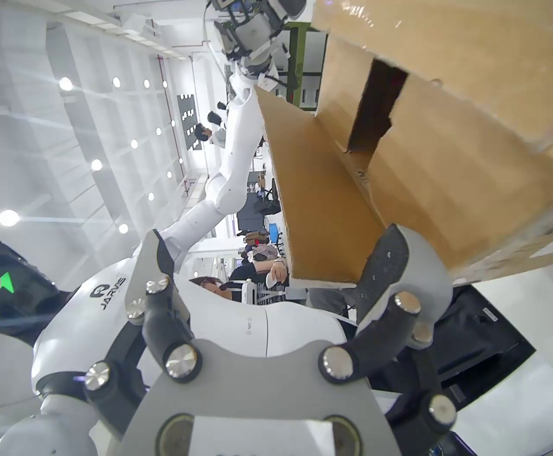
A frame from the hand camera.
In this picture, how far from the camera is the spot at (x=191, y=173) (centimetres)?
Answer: 699.0 centimetres
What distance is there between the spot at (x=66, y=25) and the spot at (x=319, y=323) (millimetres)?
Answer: 5648 millimetres
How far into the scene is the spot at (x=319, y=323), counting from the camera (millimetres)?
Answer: 486 millimetres
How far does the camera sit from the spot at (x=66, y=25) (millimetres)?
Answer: 2991 millimetres
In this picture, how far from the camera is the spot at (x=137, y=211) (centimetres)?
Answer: 507.5 centimetres
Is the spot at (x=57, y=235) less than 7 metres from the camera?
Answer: yes
